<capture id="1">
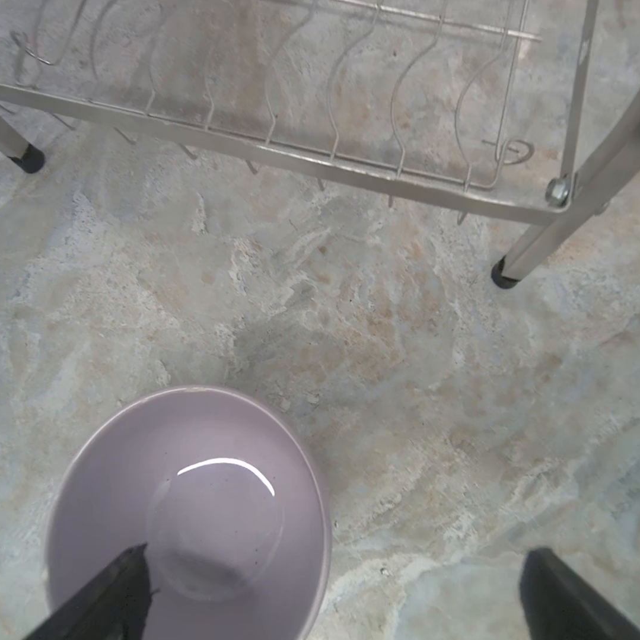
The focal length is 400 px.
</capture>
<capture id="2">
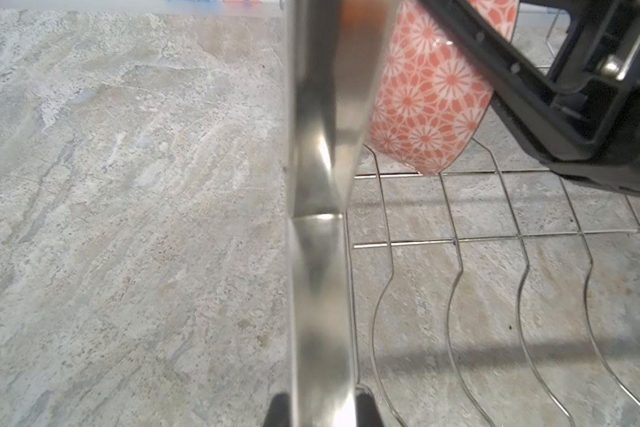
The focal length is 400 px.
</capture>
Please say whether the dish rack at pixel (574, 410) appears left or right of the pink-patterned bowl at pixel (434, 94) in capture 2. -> right
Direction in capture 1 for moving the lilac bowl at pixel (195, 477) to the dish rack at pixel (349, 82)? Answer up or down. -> up
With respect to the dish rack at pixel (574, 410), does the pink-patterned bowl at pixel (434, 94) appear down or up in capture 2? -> up
